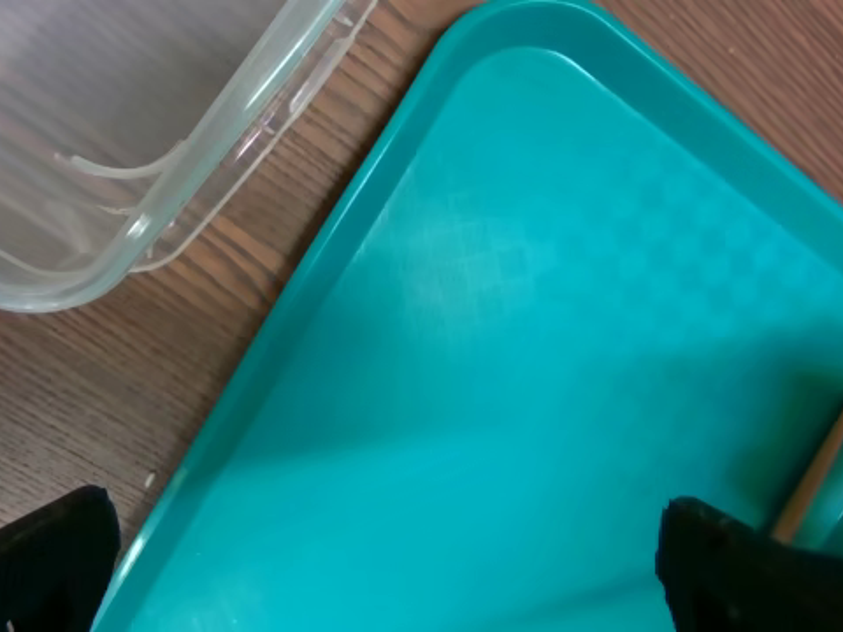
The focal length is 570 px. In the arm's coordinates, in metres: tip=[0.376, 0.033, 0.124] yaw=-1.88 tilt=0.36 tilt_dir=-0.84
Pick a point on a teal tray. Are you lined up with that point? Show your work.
Teal tray: pixel (589, 313)
Going straight down, the gripper lands at: (324, 357)
Gap right in the picture ≈ 0.109 m
Gap up in the picture ≈ 0.016 m
Picture right, in the arm's axes = (cos(yaw), sin(yaw)) = (cos(-1.88), sin(-1.88)) = (-0.304, -0.953)
Picture up, in the arm's axes = (-sin(yaw), cos(yaw)) = (0.953, -0.304)
Move = gap right × picture right + gap up × picture up = 0.109 × (-0.304, -0.953) + 0.016 × (0.953, -0.304) = (-0.018, -0.109) m
Target = tip + move = (0.376, 0.033) + (-0.018, -0.109) = (0.358, -0.076) m
Length of the move = √((-0.018)² + (-0.109)²) = 0.110 m
Lined up (within 0.02 m)? 0.110 ≥ 0.02, so no
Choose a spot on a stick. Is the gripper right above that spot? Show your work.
Stick: pixel (812, 481)
Going straight down, the gripper lands at: (324, 357)
Gap right in the picture ≈ 0.230 m
Gap up in the picture ≈ -0.066 m
Picture right, in the arm's axes = (cos(yaw), sin(yaw)) = (cos(-1.88), sin(-1.88)) = (-0.304, -0.953)
Picture up, in the arm's axes = (-sin(yaw), cos(yaw)) = (0.953, -0.304)
Move = gap right × picture right + gap up × picture up = 0.230 × (-0.304, -0.953) + (-0.066) × (0.953, -0.304) = (-0.133, -0.199) m
Target = tip + move = (0.376, 0.033) + (-0.133, -0.199) = (0.243, -0.166) m
Length of the move = √((-0.133)² + (-0.199)²) = 0.239 m
Lined up (within 0.02 m)? 0.239 ≥ 0.02, so no
